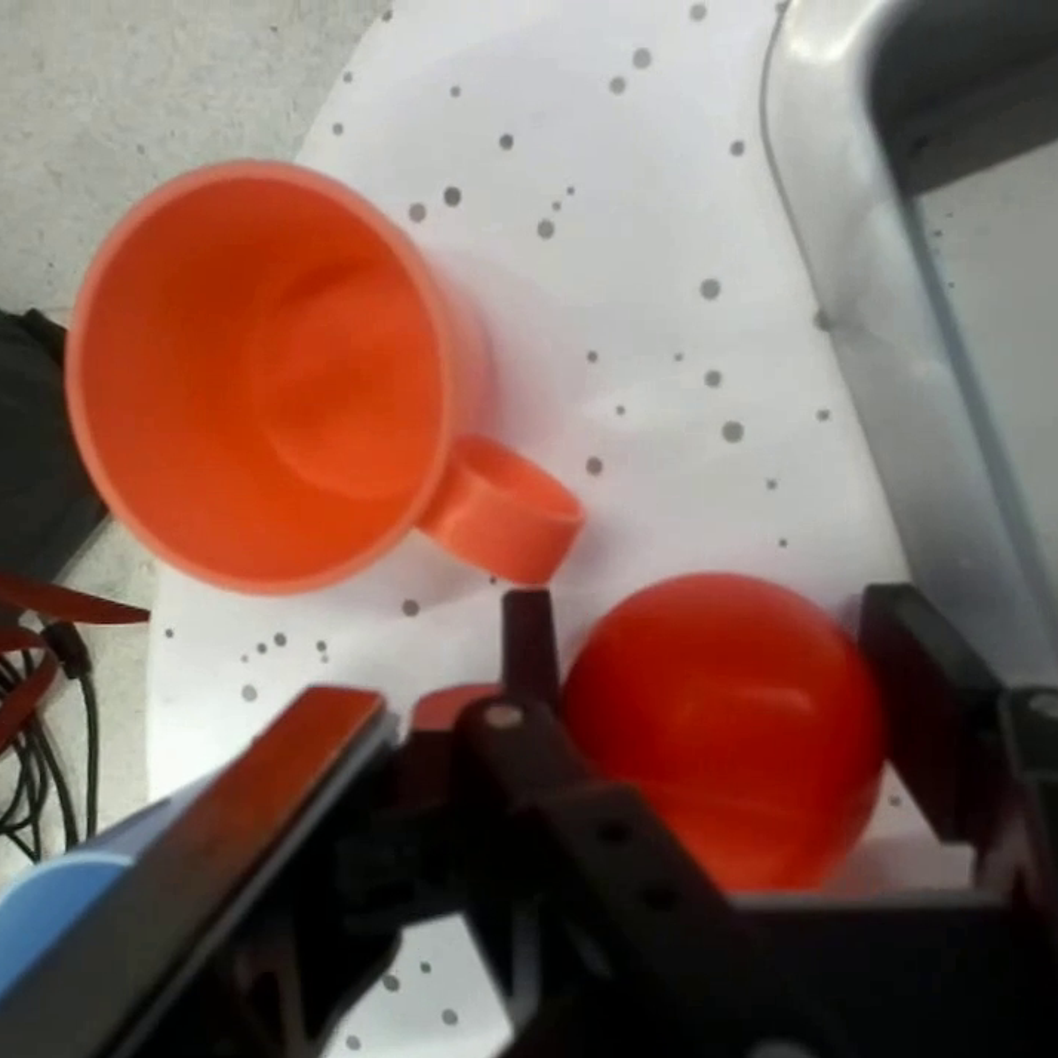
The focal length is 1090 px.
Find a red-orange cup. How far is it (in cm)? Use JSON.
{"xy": [277, 372], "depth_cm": 18.8}
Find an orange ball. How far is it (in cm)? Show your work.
Position in the image: (719, 686)
Edges: (621, 604), (860, 832)
Span in the image = sqrt((860 - 621)**2 + (832 - 604)**2) = 330 px
Physical span ~ 4.5 cm
Distance = focal length * physical span / span in the image = 1090 * 4.5 / 330 = 14.9 cm
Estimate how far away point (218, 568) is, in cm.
15.5
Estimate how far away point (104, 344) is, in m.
0.156
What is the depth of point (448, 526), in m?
0.150
